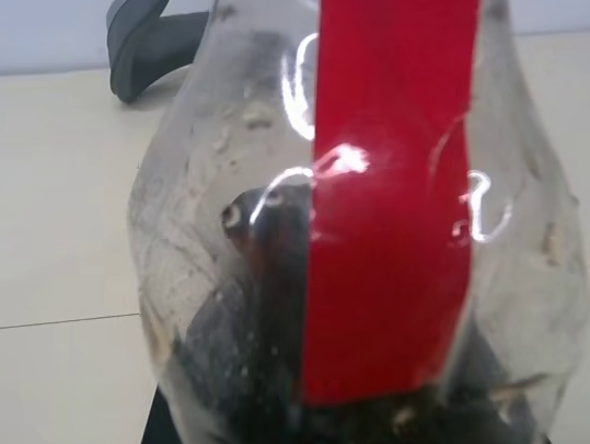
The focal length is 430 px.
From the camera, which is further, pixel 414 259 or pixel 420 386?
pixel 414 259

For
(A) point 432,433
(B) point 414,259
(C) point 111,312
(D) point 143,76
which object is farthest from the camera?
(D) point 143,76

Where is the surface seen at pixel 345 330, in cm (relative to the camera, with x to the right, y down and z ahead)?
(1.0, 2.2, 8.8)

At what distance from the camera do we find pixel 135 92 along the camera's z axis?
1.160 ft

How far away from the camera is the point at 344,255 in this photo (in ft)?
0.36

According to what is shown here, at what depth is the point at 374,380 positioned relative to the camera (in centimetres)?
7.7

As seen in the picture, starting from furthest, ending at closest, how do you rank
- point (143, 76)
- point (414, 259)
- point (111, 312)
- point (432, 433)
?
1. point (143, 76)
2. point (111, 312)
3. point (414, 259)
4. point (432, 433)

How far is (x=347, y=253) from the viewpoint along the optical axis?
109mm

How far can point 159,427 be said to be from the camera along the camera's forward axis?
0.199ft

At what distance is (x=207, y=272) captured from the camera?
130 mm

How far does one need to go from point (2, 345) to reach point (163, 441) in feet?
0.49

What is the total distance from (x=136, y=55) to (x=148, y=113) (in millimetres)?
48

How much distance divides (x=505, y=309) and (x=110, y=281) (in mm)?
166

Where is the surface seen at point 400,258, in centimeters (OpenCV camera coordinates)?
(2.7, 0.9, 11.2)

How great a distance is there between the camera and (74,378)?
0.510 ft

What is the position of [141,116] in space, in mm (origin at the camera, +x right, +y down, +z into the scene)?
(-121, -83, 336)

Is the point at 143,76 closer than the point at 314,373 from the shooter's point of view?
No

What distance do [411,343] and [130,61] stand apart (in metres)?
0.33

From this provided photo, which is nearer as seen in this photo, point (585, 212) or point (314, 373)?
point (314, 373)

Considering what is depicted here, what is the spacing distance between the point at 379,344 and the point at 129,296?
13.8 cm

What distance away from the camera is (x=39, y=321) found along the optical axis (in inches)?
7.01

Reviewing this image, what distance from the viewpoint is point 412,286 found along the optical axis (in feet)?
0.34
